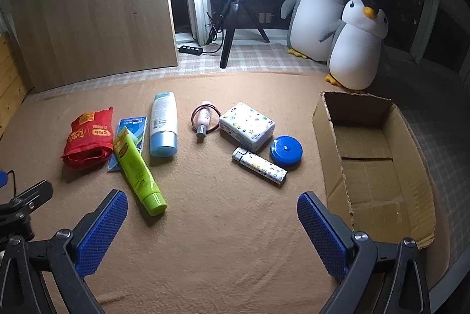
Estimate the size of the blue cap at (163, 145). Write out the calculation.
Actual size ≈ 4.0 cm
Edges: (163, 131), (163, 157)
Size in the image = 157 − 131 = 26 px
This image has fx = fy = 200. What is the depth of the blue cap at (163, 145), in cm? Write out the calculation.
Distance = focal length × actual size ÷ size in the image = 200 × 4.0 ÷ 26 = 30.8 cm
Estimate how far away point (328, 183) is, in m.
0.24
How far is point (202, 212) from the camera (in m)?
0.25
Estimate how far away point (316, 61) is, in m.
0.46
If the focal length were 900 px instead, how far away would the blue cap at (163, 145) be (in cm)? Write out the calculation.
Distance = focal length × actual size ÷ size in the image = 900 × 4.0 ÷ 26 = 138.5 cm
